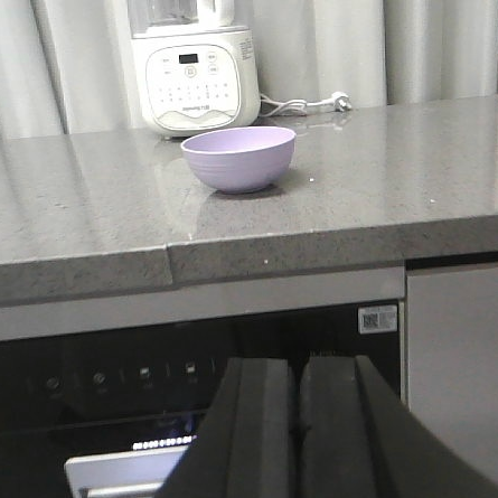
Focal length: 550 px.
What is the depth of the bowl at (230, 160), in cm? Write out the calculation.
Actual size ≈ 11.5 cm
Opposite edges: (188, 164), (291, 156)
Size in the image = √((291 − 188)² + (164 − 156)²) = 103 px
Depth = focal length × actual size / size in the image = 550 × 11.5 / 103 = 61.4 cm
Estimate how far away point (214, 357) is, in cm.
58.5
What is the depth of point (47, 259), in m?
0.516
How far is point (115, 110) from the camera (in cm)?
110.9
